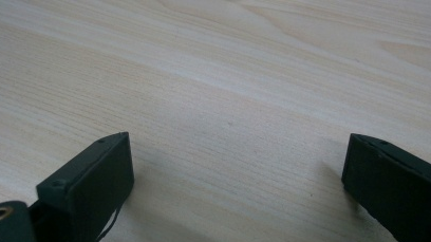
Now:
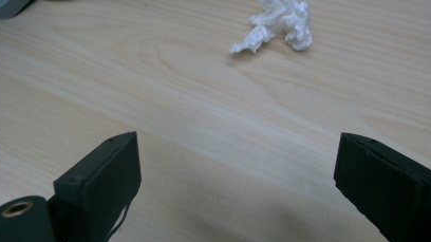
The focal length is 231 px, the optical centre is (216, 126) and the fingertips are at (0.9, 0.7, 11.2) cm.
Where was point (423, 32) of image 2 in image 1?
out of view
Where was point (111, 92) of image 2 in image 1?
[102, 29]
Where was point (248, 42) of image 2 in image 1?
out of view
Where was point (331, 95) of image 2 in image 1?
[341, 24]
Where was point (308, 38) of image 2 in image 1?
out of view
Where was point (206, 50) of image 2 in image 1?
out of view
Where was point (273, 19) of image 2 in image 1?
out of view
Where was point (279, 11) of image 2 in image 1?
out of view
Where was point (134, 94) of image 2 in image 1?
[128, 30]
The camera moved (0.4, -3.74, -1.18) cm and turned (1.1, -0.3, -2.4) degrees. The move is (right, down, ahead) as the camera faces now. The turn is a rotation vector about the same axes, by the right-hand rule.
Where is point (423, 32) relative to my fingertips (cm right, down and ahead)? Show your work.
Same point in image 1: out of view, so can't triangulate
Estimated depth ≈ 19.0 cm
Right of the camera ≈ 17.2 cm
Down from the camera ≈ -7.8 cm
From the fingertips = (right, down, depth) − fingertips = (17.2, -7.8, 19.0) − (0.9, 0.7, 11.2) = (16.3, -8.5, 7.8) cm
If I closed now, would that point be between the fingertips? no
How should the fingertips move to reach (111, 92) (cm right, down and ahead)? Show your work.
Same point in image 1: (102, 29)
Lens distortion: small
With the camera's turn undone = (102, 29) rotated by (-1.1, 0.3, 2.4) degrees = (108, 30)
Shift in y = 30 − 92 = -62 px
Pixels from centre = 30 − 126 = -96 px
Depth = (focal length × move down − pixels from centre × move ahead) / shift = (231 × (-3.74) − (-96) × (-1.18)) / (-62) = (-863.94 − 113.28) / (-62) = -977.22 / (-62) = 15.8 cm
Right of the camera = (x − centre x) × depth / focal length = (111 − 216) × 15.8 / 231 = -7.2 cm
Down from the camera = (y − centre y) × depth / focal length = (92 − 126) × 15.8 / 231 = -2.3 cm
From the fingertips = (right, down, depth) − fingertips = (-7.2, -2.3, 15.8) − (0.9, 0.7, 11.2) = (-8.1, -3.0, 4.6) cm
If I closed now, would that point be between the fingertips? no
